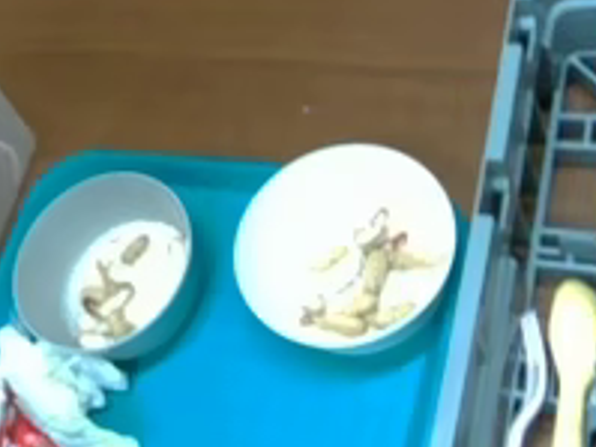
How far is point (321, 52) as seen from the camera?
669mm

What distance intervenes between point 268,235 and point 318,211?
0.03m

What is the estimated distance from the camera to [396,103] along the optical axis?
2.071 feet

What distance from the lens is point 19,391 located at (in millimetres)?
569

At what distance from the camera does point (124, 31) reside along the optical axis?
73.6cm

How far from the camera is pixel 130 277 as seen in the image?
60.6 centimetres

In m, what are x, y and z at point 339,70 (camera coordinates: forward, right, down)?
(0.656, 0.025, -0.101)

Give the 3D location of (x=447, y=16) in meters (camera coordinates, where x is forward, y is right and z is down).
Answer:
(0.653, 0.093, -0.134)

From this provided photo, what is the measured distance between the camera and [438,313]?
0.55 m

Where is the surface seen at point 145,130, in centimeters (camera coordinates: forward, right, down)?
(68.2, -10.9, -6.6)

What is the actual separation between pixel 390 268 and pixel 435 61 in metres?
0.15

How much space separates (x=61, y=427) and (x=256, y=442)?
113mm

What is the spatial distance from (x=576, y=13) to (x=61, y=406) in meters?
0.36

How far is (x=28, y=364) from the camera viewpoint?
1.915ft

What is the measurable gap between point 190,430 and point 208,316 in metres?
0.07

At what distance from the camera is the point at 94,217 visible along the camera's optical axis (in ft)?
2.04

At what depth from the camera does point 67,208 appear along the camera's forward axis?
24.21 inches

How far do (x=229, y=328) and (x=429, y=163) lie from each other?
0.15 metres
